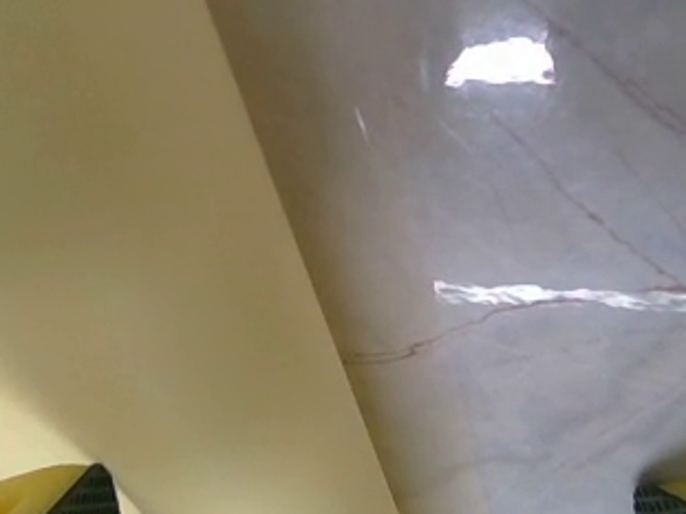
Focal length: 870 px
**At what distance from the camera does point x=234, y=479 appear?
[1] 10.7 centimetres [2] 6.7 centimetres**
[1]

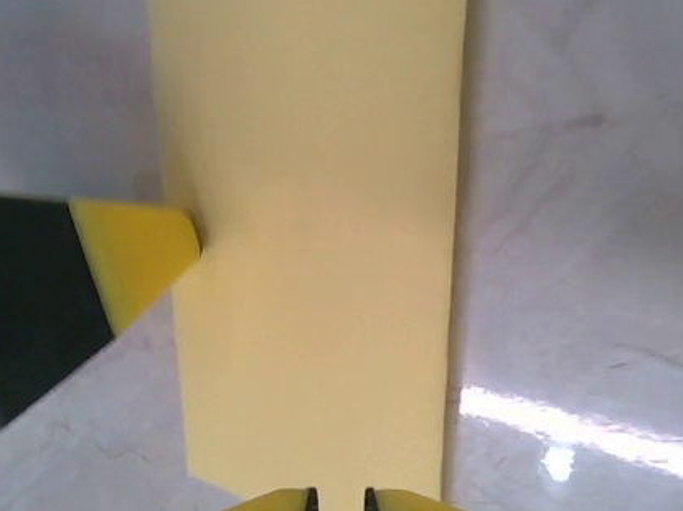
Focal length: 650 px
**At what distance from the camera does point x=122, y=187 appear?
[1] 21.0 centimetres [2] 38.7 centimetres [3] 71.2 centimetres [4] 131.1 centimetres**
[1]

